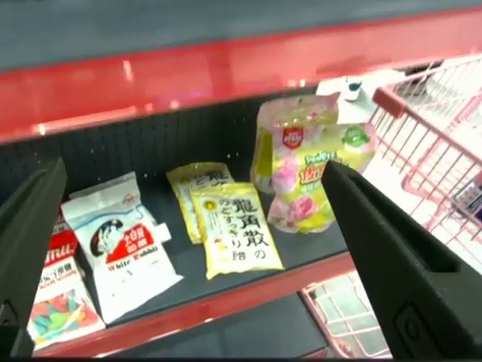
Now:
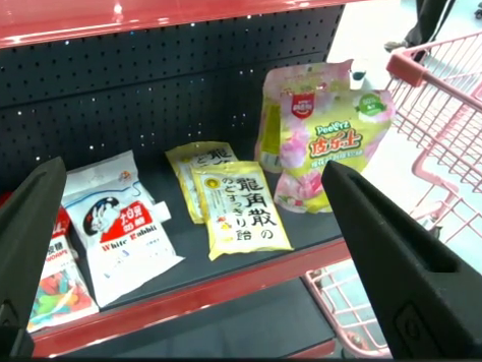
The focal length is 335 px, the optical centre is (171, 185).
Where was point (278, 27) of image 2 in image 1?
hidden
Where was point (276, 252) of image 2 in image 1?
[269, 271]
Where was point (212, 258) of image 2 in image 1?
[208, 278]
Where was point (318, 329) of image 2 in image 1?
[312, 339]
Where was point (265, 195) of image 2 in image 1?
[259, 217]
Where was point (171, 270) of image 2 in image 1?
[171, 289]
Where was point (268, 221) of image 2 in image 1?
[262, 241]
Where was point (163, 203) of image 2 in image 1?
[164, 225]
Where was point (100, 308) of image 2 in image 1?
[106, 324]
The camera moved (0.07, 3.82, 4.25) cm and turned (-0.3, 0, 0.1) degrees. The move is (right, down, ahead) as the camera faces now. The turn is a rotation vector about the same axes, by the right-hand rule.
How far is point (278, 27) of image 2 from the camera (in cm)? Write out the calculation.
Same point in image 1: hidden, so can't triangulate
Depth by eye ≈ 58.7 cm
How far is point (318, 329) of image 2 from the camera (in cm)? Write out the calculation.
Same point in image 1: (312, 339)
Lens distortion: small
Without the rotation = (312, 339) rotated by (0.3, 0, -0.1) degrees = (312, 337)
Parallax in y = 337 - 329 = 8 px, too small to triangulate
Depth by eye ≈ 83.7 cm
